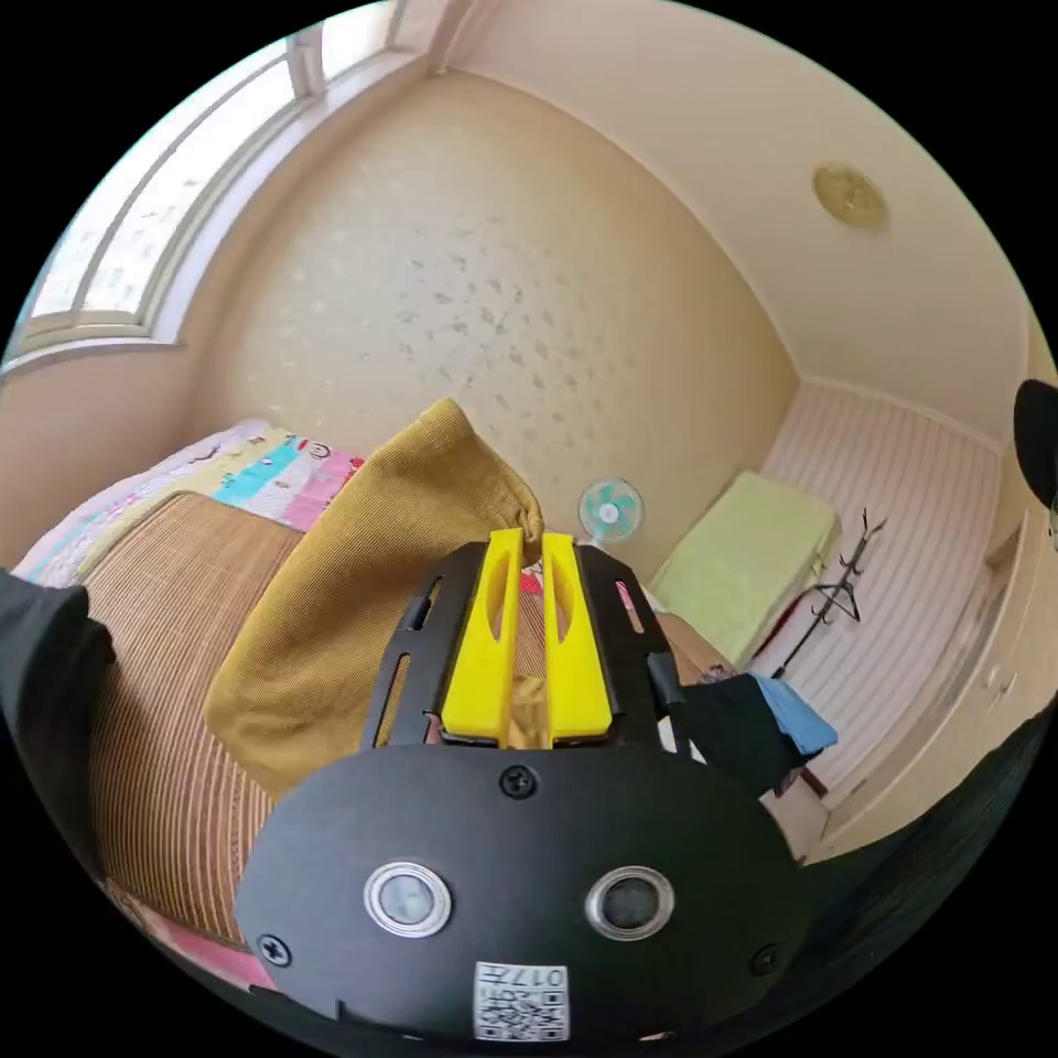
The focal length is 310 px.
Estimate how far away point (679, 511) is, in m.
2.176
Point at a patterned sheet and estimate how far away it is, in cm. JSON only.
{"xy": [274, 474], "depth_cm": 76.8}
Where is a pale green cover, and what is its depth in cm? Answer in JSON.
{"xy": [751, 551], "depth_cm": 188.6}
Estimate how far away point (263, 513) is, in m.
0.598
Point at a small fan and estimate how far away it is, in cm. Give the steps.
Location: (610, 514)
Opposite edges: (582, 526), (641, 497)
Apparent size = √((641 - 582)² + (526 - 497)²) = 66 px
True size ≈ 34.8 cm
Depth = focal length · true size / apparent size = 310 · 34.8 / 66 = 163.5 cm
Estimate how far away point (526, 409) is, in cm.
147.0
